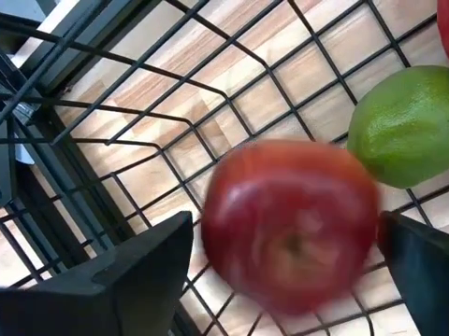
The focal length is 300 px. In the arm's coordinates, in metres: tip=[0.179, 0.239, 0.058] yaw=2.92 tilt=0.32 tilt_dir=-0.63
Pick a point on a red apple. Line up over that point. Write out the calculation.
Red apple: pixel (291, 224)
Spot straight below the gripper: (287, 223)
Error right in the image ≈ 0.005 m
Error up in the image ≈ 0.006 m
Image right, in the arm's axes = (cos(yaw), sin(yaw)) = (cos(2.92), sin(2.92)) = (-0.976, 0.220)
Image up, in the arm's axes = (-sin(yaw), cos(yaw)) = (-0.220, -0.976)
Move = error right * image right + error up * image up = 0.005 * (-0.976, 0.220) + 0.006 * (-0.220, -0.976) = (-0.006, -0.005) m
Target = tip + move = (0.179, 0.239) + (-0.006, -0.005) = (0.173, 0.234) m
Length of the move = sqrt((-0.006)^2 + (-0.005)^2) = 0.008 m
Lined up before the move (within 0.02 m)? 0.008 < 0.02, so yes
